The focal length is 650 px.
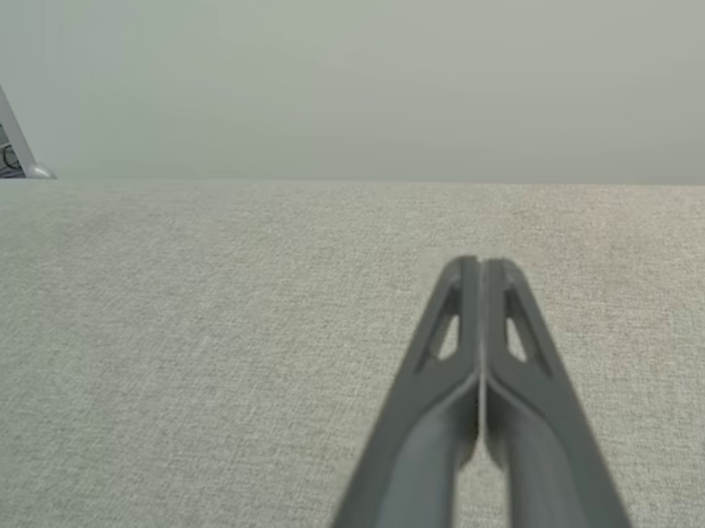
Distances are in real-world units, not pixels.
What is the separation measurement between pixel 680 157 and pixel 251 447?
20.40 inches

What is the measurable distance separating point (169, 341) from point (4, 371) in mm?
79

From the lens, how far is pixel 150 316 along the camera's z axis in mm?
364

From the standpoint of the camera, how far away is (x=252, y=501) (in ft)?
0.845

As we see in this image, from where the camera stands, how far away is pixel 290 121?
2.407 feet

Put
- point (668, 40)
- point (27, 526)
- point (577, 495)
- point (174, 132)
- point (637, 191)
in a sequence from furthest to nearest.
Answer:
1. point (174, 132)
2. point (668, 40)
3. point (637, 191)
4. point (27, 526)
5. point (577, 495)

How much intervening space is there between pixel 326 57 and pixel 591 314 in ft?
1.508

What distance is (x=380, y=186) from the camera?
473 millimetres

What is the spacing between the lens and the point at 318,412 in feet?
0.938

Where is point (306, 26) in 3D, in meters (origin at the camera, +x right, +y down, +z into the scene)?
(-0.046, -0.242, 0.659)

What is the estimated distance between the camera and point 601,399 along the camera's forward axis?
0.263 metres

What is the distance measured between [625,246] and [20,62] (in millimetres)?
761

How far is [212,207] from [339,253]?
130 mm

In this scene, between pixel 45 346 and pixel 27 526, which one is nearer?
pixel 27 526

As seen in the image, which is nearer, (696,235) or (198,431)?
(198,431)

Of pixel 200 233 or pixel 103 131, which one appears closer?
pixel 200 233

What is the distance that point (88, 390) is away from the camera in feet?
1.060

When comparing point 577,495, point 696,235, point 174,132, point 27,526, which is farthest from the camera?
point 174,132

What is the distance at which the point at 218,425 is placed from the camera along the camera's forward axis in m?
0.291

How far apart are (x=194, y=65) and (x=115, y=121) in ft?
0.496

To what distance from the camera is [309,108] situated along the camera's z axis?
714 mm

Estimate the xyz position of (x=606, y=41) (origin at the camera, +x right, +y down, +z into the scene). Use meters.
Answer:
(0.234, -0.206, 0.559)

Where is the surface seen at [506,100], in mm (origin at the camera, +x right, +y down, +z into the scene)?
(155, -165, 629)
